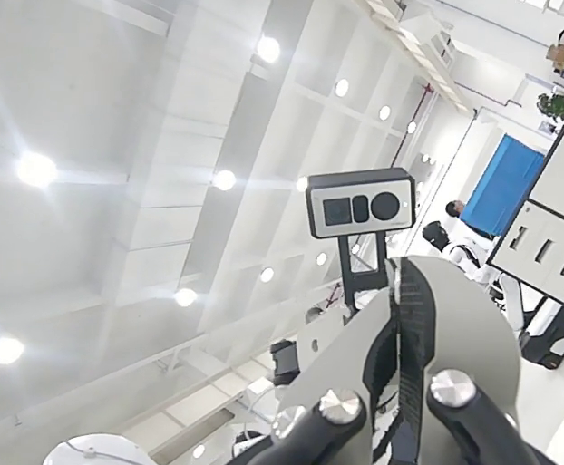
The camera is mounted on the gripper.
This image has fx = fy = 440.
The spot at pixel <109, 246> closer than 4 m to the lens? True or false? false
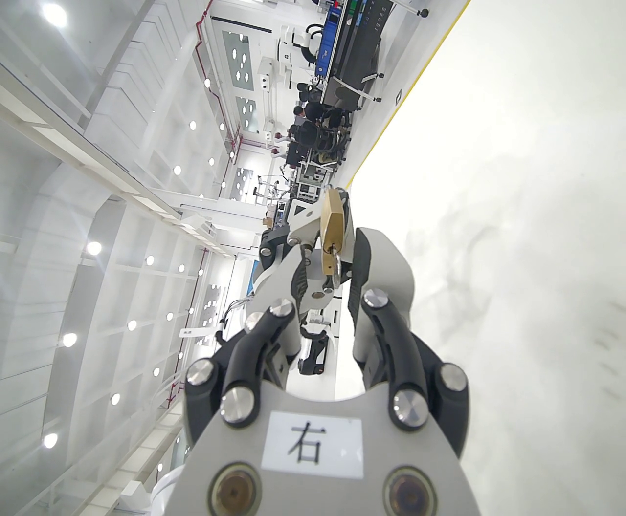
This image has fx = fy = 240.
The brass lock located at <334, 221> closer than 0.1 m to the lens? True or false? false
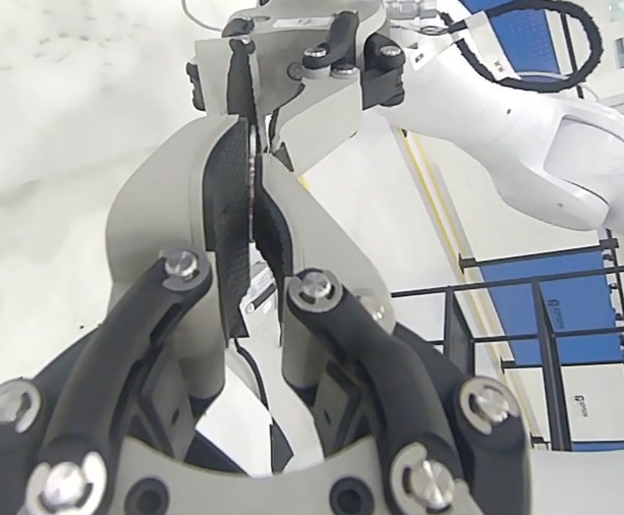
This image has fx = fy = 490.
The spot at pixel <486, 217> closer than 3 m to the lens? True or false? false
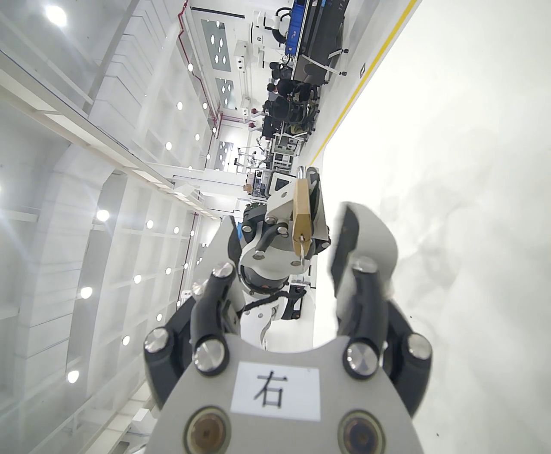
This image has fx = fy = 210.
The spot at pixel <428, 229> closer than 0.6 m to the lens? True or false? true
